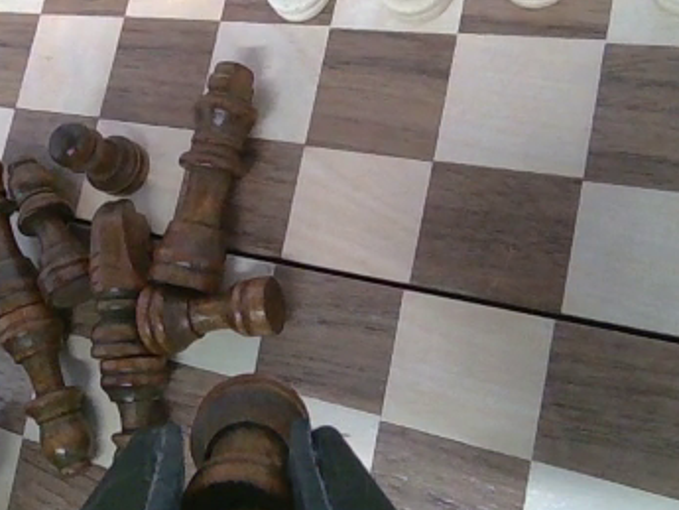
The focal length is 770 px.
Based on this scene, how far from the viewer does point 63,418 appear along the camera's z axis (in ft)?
0.594

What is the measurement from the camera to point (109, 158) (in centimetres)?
18.3

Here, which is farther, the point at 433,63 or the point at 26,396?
the point at 26,396

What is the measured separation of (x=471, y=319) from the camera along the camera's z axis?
0.167 m

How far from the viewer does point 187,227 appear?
17.3cm

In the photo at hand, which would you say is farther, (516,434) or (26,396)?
(26,396)

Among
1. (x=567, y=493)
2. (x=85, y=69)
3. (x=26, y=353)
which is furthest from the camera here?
(x=85, y=69)

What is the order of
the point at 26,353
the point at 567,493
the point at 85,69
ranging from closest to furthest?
the point at 567,493 < the point at 26,353 < the point at 85,69

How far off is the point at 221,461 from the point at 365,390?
3.36 inches

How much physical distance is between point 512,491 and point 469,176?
64mm

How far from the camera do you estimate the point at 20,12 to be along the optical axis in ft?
0.708

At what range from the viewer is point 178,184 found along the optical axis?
19.2cm

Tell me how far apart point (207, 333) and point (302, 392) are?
27 millimetres

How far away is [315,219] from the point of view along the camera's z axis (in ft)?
0.590

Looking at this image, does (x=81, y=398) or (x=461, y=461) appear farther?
(x=81, y=398)

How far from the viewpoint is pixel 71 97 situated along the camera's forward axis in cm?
20.6

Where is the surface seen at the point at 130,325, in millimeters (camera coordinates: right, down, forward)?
(-48, 16, 175)

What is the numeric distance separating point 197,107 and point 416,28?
5.4 cm

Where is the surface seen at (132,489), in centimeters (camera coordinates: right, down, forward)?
(-2.0, 2.3, 7.4)

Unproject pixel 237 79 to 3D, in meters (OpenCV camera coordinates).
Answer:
(-0.024, -0.041, 0.178)

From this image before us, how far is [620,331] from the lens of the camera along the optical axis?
0.522ft
